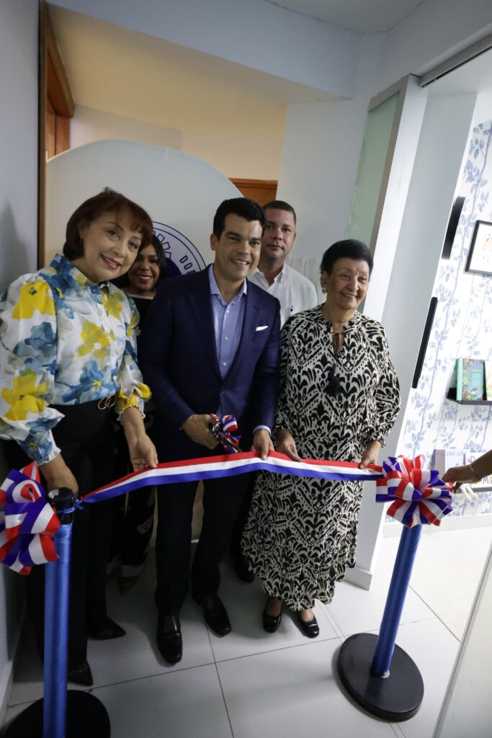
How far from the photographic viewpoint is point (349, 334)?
1.56m

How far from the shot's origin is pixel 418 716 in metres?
1.55

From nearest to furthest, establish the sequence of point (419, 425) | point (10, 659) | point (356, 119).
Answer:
point (10, 659)
point (356, 119)
point (419, 425)

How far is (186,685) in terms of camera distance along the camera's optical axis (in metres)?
1.55

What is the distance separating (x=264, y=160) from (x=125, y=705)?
146 inches

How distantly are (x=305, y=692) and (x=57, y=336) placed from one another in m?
1.64

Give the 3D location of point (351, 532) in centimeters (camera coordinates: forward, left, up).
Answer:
(178, -47, -73)

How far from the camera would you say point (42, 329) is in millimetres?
1104

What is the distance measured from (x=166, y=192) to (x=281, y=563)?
185cm

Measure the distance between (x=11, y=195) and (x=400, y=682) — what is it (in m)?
2.36

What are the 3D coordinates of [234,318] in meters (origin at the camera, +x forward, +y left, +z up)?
(1.55, 0.04, 0.20)

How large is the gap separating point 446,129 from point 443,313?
1.02m

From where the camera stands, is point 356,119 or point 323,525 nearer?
point 323,525

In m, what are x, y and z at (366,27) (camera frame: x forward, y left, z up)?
(2.03, -0.61, 1.73)

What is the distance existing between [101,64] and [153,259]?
1441mm

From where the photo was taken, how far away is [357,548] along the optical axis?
2217 millimetres

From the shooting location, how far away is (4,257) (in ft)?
4.18

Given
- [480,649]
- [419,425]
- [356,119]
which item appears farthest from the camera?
[419,425]

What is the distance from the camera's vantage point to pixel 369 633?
185 centimetres

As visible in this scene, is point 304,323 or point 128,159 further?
point 128,159

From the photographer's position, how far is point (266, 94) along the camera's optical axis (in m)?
2.31

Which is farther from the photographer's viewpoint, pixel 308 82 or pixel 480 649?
pixel 308 82

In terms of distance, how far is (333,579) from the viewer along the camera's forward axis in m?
1.76
